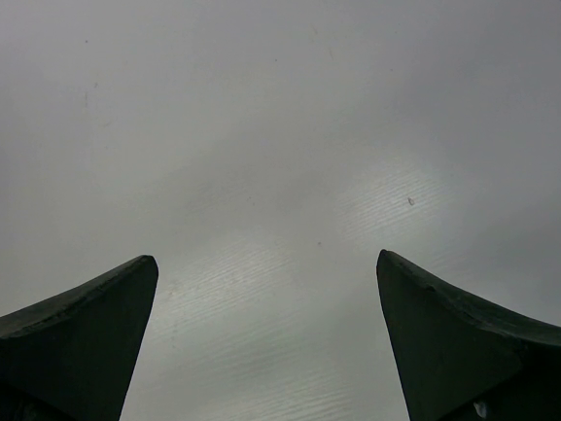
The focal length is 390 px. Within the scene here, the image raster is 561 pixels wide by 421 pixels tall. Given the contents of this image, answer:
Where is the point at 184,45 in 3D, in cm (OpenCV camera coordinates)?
(-10.5, -18.0, 41.6)

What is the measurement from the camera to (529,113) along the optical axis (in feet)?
1.099

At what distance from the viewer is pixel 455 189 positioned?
33.9 centimetres

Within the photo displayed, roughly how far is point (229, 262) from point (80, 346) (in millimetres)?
282

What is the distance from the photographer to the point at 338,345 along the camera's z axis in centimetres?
34.3

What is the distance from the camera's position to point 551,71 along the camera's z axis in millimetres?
336

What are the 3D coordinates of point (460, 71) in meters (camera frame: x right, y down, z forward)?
(0.166, -0.128, 0.352)

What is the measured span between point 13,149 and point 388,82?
427 mm

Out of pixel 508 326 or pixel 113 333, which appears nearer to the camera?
pixel 508 326

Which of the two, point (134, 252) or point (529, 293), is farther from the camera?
point (134, 252)

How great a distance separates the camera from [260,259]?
1.206ft

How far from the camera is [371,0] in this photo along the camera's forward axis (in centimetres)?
37.9

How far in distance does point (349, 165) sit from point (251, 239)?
117 mm

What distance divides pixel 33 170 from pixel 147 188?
5.86 inches

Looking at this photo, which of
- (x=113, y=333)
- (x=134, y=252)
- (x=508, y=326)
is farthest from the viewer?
(x=134, y=252)

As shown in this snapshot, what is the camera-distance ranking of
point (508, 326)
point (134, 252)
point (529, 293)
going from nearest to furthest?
point (508, 326)
point (529, 293)
point (134, 252)

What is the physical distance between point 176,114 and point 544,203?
1.174 feet

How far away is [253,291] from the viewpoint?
36.5 cm

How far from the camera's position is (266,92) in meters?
0.389

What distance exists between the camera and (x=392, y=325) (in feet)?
0.429

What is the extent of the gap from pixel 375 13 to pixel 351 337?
311 mm

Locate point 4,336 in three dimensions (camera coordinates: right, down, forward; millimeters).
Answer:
(-52, 24, 71)

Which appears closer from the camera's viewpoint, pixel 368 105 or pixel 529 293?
pixel 529 293
